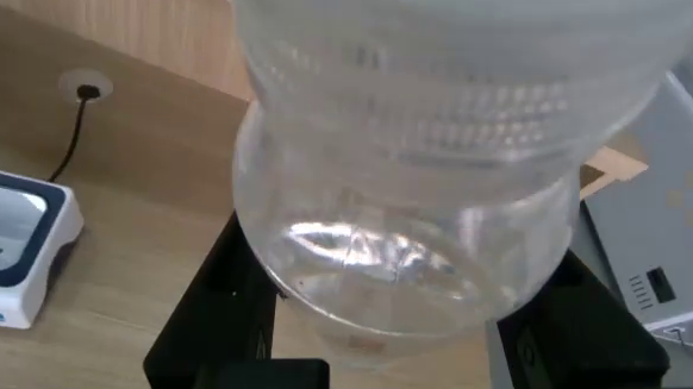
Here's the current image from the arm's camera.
Please report the distance between the lens and pixel (16,58).
[1] 39.9 inches
[2] 26.2 inches
[3] 17.1 inches
[4] 11.2 inches
[3] 17.1 inches

In this image, which is closer: pixel (0,54) or pixel (63,377)?
[1] pixel (63,377)
[2] pixel (0,54)
[1] pixel (63,377)

How far from the camera would you say pixel (44,75) is?
[1] 17.3 inches
[2] 30.4 inches
[1] 17.3 inches

Please tell me the depth of pixel (102,20) as seen from the camera.
[1] 8.3 inches
[2] 17.9 inches
[2] 17.9 inches

How far apart, point to point, are pixel (80,123) and pixel (16,58)?
[1] 4.3 inches
[2] 2.8 inches
[1] 4.3 inches

For this image, determine the depth of pixel (169,209).
[1] 29.2 inches
[2] 16.8 inches
[2] 16.8 inches

